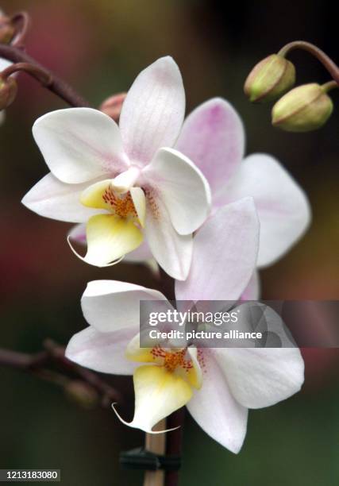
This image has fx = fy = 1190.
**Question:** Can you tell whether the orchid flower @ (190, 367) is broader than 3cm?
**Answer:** yes

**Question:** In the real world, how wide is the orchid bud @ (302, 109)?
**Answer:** Around 1.2cm across.

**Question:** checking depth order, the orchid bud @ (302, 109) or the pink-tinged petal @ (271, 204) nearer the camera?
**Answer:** The orchid bud, it seems.

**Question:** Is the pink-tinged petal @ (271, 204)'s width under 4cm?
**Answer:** yes

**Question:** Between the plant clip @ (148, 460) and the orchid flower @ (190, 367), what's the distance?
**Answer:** ~3.2cm

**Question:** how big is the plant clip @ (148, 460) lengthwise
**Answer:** I'd put the plant clip @ (148, 460) at 1.7cm.

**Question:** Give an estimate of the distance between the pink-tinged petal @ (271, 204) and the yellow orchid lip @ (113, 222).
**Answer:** Approximately 6.9cm.

